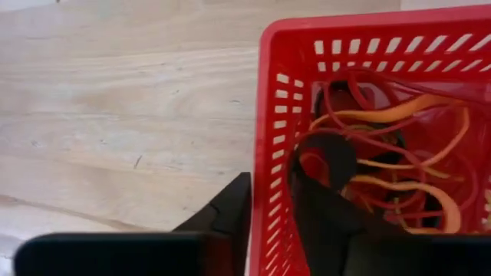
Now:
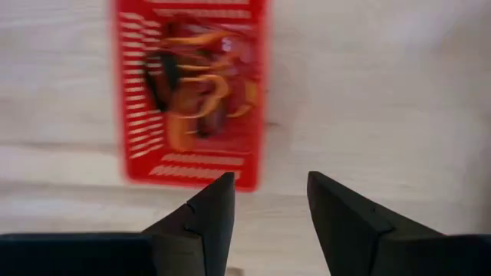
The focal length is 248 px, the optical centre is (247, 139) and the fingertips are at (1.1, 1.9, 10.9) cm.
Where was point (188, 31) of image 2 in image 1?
[370, 97]
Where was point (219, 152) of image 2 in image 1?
out of view
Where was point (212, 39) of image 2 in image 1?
[414, 112]
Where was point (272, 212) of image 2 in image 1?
out of view
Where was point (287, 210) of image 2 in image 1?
out of view
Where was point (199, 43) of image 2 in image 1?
[391, 120]
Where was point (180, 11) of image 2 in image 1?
[357, 66]
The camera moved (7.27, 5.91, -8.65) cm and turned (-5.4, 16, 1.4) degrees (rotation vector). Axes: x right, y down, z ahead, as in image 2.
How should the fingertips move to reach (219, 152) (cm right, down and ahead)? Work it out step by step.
Match in image 1: out of view, so can't triangulate
Estimated depth ≈ 25.5 cm
Right of the camera = (x − centre x) × depth ÷ focal length = (219 − 247) × 25.5 ÷ 248 = -2.9 cm
Down from the camera = (y − centre y) × depth ÷ focal length = (152 − 139) × 25.5 ÷ 248 = 1.3 cm
From the fingertips = (right, down, depth) − fingertips = (-2.9, 1.3, 25.5) − (1.1, 1.9, 10.9) = (-4.0, -0.6, 14.6) cm
If I closed now, would that point be between the fingertips? no
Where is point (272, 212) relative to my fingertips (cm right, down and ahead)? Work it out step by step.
Match in image 1: out of view, so can't triangulate
Estimated depth ≈ 27.0 cm
Right of the camera = (x − centre x) × depth ÷ focal length = (272 − 247) × 27.0 ÷ 248 = 2.7 cm
Down from the camera = (y − centre y) × depth ÷ focal length = (212 − 139) × 27.0 ÷ 248 = 7.9 cm
From the fingertips = (right, down, depth) − fingertips = (2.7, 7.9, 27.0) − (1.1, 1.9, 10.9) = (1.6, 6.0, 16.1) cm
If I closed now, would that point be between the fingertips? no
